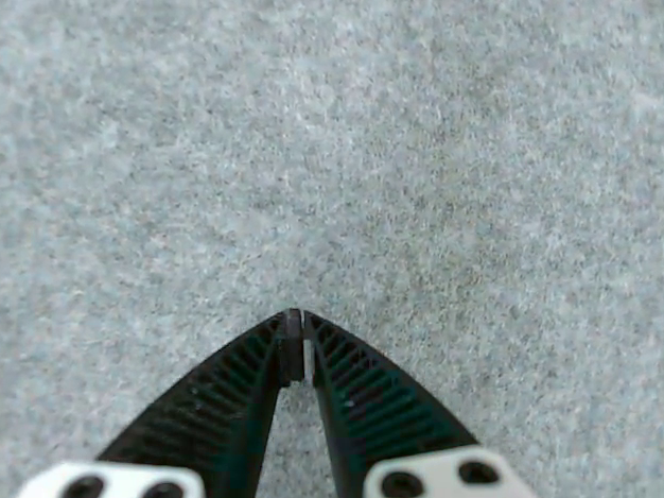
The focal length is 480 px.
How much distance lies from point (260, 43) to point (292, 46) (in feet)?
0.033

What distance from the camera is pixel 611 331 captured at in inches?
7.04

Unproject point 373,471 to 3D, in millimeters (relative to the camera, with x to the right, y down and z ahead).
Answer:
(6, 34, 75)

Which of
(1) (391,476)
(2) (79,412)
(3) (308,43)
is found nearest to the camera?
(1) (391,476)

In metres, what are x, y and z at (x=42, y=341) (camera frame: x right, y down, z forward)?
(-0.078, 0.025, 0.129)

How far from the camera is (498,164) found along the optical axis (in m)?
0.171

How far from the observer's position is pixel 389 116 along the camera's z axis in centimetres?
16.0

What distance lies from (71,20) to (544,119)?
158 mm

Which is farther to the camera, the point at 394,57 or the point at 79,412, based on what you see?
the point at 394,57

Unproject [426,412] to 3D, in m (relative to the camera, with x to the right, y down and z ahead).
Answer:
(0.018, 0.031, 0.092)

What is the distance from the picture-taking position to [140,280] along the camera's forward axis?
0.447ft

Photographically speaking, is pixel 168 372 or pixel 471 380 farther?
pixel 471 380

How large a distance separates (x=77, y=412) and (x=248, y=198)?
0.249ft

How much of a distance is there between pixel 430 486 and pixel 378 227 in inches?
3.67

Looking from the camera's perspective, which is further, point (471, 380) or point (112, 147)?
point (471, 380)

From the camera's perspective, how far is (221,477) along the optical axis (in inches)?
3.02

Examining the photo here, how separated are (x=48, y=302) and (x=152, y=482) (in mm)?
80

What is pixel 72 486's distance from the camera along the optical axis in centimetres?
7.2

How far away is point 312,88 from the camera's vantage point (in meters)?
0.153

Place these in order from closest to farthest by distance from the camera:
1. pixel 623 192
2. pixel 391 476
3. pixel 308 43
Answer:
pixel 391 476 < pixel 308 43 < pixel 623 192

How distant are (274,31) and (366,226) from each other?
0.068 meters

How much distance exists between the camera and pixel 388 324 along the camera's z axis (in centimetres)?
15.5

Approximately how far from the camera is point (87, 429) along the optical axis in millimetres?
131
